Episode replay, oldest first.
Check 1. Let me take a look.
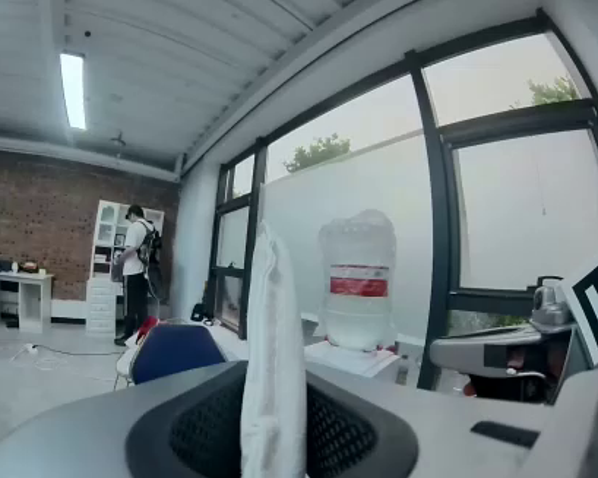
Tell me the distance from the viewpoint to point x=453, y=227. 3.6ft
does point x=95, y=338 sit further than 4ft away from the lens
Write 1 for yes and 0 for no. 1
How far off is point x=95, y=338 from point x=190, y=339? 8.5ft
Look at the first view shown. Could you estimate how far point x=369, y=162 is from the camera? 5.2ft
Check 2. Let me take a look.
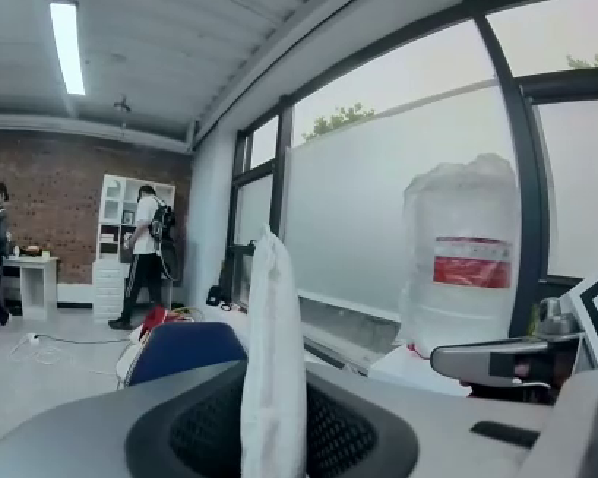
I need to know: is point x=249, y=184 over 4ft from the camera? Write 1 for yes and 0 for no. 1
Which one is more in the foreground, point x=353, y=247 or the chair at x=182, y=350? the chair at x=182, y=350
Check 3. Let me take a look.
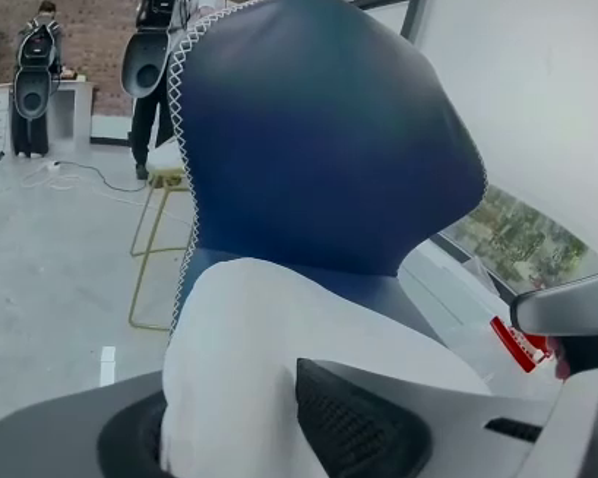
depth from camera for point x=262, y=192 0.8ft
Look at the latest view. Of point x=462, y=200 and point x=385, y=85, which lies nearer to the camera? point x=385, y=85
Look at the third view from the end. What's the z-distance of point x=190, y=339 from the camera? 3.2ft
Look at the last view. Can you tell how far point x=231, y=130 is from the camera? 0.7ft
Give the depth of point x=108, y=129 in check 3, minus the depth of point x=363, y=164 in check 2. 1.9ft
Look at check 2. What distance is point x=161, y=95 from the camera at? 7.6ft
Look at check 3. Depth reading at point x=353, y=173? 0.9ft
